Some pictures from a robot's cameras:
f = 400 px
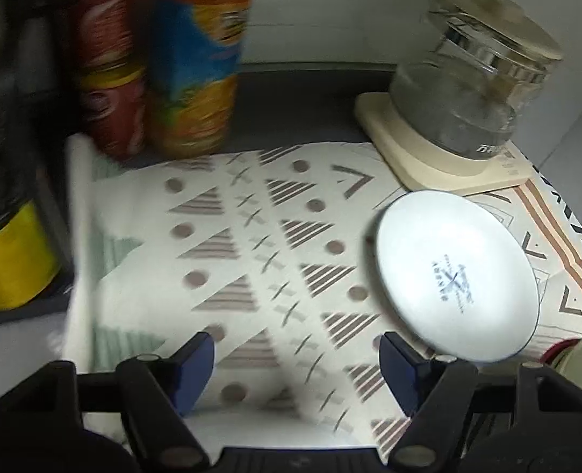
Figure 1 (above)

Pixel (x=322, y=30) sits 40.9 centimeters from the camera.
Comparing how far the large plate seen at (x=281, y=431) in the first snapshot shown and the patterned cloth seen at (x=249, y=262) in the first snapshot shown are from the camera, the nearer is the large plate.
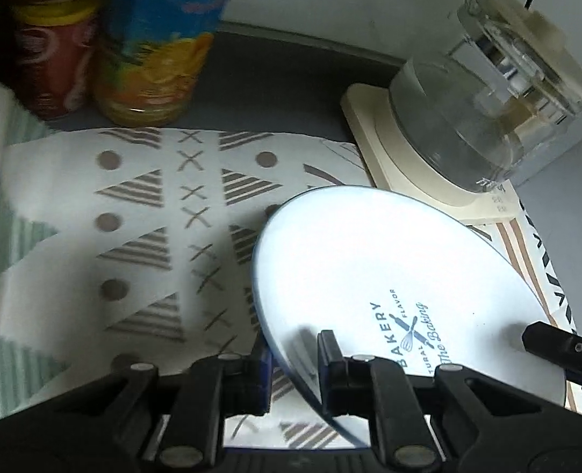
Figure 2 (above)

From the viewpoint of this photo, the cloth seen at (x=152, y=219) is 25.6 centimeters away.
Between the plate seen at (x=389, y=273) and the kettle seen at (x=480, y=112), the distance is 17.3 centimeters.
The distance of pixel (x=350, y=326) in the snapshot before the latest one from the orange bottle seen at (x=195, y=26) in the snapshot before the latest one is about 25.6 centimeters.
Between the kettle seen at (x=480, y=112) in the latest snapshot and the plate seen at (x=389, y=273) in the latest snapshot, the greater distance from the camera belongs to the kettle.
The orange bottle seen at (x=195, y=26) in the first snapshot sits 25.5 centimeters from the camera.
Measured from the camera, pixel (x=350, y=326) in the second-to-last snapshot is 30.4 centimeters away.
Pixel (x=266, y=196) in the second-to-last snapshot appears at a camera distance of 36.3 centimeters.
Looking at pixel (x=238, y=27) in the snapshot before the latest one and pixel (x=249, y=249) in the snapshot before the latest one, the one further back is pixel (x=249, y=249) in the snapshot before the latest one.
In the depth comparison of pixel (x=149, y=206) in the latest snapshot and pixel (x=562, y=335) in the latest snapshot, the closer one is pixel (x=562, y=335) in the latest snapshot.
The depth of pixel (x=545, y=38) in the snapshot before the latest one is 30.8 centimeters.
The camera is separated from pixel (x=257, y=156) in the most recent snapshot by 31.4 centimeters.
